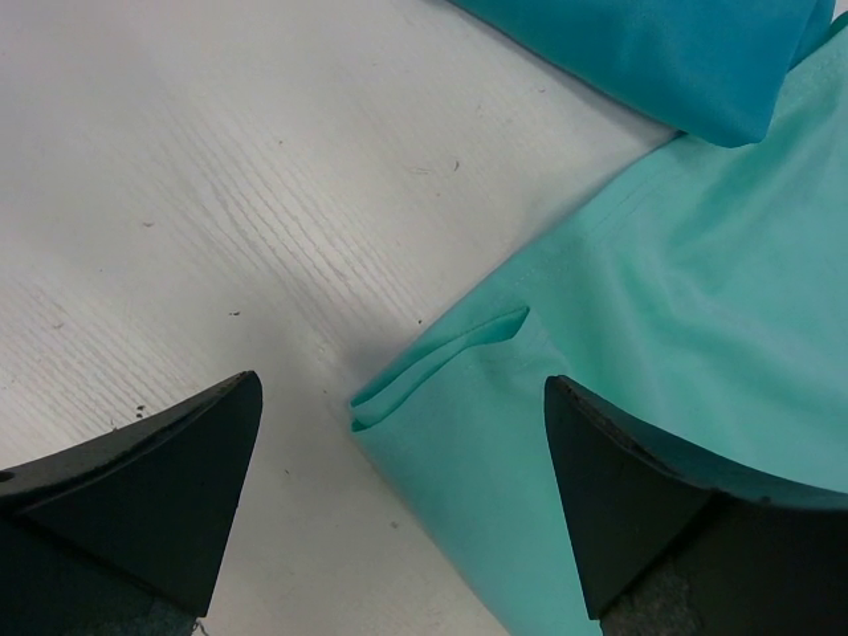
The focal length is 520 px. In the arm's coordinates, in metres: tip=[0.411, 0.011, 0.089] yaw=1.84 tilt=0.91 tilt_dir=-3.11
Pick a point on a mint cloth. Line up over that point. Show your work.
Mint cloth: at (687, 297)
Going straight down, the gripper lands at: (361, 363)
Offset right in the picture ≈ 0.163 m
Offset up in the picture ≈ 0.030 m
Picture right, in the arm's axes = (cos(yaw), sin(yaw)) = (cos(1.84), sin(1.84)) = (-0.266, 0.964)
Picture up, in the arm's axes = (-sin(yaw), cos(yaw)) = (-0.964, -0.266)
Move = offset right × picture right + offset up × picture up = 0.163 × (-0.266, 0.964) + 0.030 × (-0.964, -0.266) = (-0.072, 0.149) m
New position = tip + move = (0.411, 0.011) + (-0.072, 0.149) = (0.339, 0.160) m
Length of the move = √((-0.072)² + 0.149²) = 0.165 m
Lined up to begin with (within 0.02 m)? 0.165 ≥ 0.02, so no
